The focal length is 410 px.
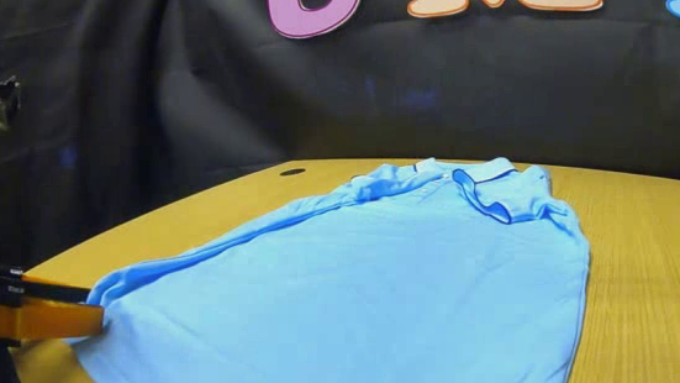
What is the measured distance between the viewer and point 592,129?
615 mm

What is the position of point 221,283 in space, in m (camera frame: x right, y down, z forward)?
(-0.115, 0.091, 0.355)

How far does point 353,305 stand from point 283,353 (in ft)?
0.230

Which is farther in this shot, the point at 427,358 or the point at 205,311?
the point at 205,311

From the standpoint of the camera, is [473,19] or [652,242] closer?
[652,242]

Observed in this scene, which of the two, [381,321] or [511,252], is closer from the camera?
[381,321]

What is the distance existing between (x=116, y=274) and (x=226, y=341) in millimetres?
209

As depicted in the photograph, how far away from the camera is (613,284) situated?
243mm

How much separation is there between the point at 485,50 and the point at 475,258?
0.541 meters

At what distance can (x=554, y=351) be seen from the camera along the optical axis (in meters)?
0.186

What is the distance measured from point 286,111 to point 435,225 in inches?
24.78

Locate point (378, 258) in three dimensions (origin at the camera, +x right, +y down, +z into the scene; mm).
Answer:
(35, 69, 354)

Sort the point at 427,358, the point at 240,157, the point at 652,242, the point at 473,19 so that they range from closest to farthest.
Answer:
the point at 427,358, the point at 652,242, the point at 473,19, the point at 240,157

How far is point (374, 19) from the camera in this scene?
2.524 feet

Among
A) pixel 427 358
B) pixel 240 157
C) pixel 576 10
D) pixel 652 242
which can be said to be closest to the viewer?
pixel 427 358

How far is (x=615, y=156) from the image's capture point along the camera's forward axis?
1.979 feet

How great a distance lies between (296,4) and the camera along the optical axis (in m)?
0.840

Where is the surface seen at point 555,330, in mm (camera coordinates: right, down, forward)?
(134, 95, 206)

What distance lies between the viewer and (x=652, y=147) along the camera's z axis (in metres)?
0.558

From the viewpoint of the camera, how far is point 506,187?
0.504 meters

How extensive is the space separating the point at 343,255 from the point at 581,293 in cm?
21.7

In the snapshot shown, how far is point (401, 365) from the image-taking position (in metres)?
0.206

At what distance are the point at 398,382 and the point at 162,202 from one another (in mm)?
1138
